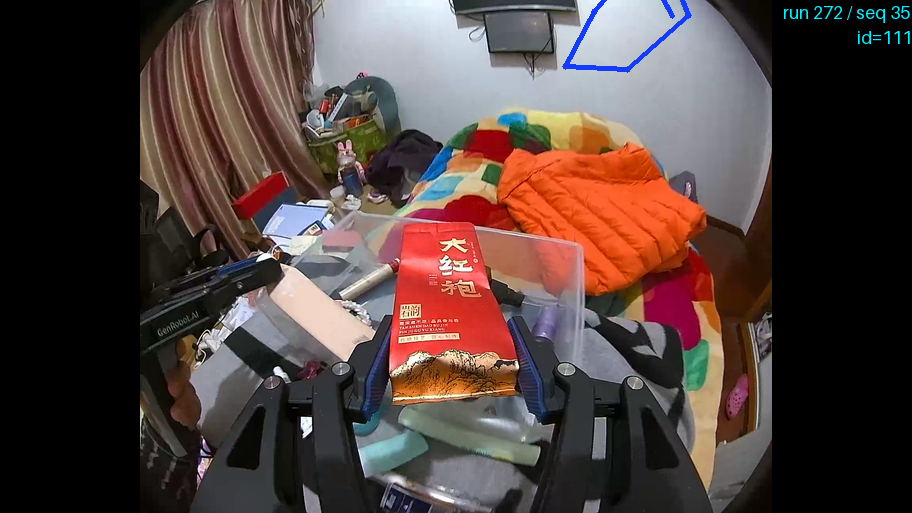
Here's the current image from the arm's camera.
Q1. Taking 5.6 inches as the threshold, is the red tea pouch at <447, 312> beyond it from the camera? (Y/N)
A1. N

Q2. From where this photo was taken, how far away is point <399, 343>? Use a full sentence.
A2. The estimated depth of point <399, 343> from the camera is 3.6 inches.

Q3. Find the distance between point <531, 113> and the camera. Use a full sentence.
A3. Point <531, 113> has a depth from the camera of 27.7 inches.

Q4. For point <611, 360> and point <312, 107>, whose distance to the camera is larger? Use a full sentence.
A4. In terms of distance to the camera, between point <611, 360> and point <312, 107> the larger belongs to point <312, 107>.

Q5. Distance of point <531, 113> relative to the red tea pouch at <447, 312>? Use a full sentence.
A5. Measured point to point, the red tea pouch at <447, 312> and point <531, 113> are 33.7 inches apart.

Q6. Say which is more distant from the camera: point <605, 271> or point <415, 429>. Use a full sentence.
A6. Ranking point <605, 271> and point <415, 429> by depth, the farther comes out as point <605, 271>.

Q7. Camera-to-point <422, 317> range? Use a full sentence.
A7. By my estimate, point <422, 317> is 4.0 inches from the camera.

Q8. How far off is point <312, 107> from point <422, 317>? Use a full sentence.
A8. The distance from point <422, 317> to point <312, 107> is 88.2 inches.

